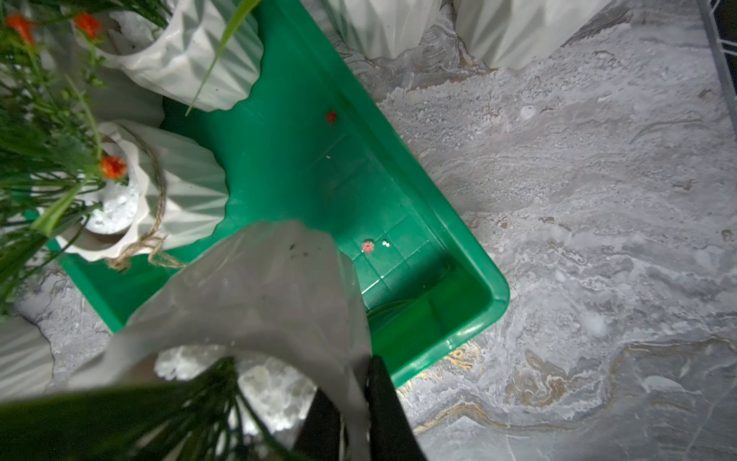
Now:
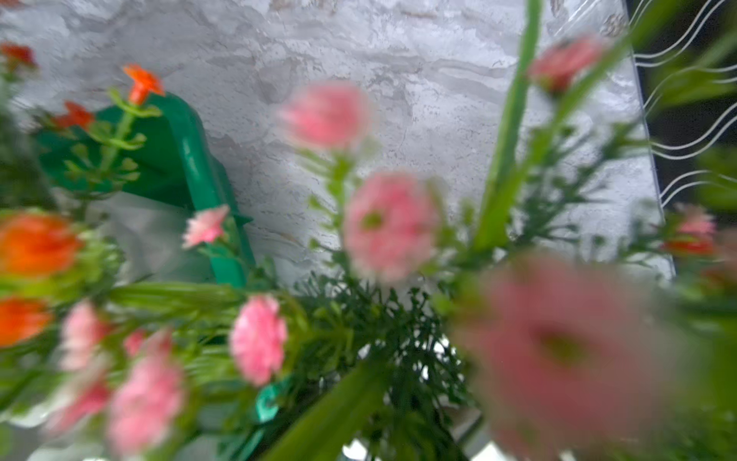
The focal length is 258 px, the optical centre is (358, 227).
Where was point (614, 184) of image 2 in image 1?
out of view
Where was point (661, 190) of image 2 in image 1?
out of view
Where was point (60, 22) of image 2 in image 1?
out of view
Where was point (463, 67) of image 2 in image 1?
out of view
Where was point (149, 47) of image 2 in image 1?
out of view
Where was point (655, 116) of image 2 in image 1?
out of view
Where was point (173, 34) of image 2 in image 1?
out of view
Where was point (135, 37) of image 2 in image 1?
out of view
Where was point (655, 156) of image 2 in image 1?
out of view
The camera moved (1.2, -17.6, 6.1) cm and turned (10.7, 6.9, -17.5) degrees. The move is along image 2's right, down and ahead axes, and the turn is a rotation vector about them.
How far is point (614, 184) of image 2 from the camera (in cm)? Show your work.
In image 1: out of view, so can't triangulate
Estimated depth: about 18.8 cm
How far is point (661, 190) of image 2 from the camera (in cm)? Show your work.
In image 1: out of view, so can't triangulate
Estimated depth: about 18.8 cm
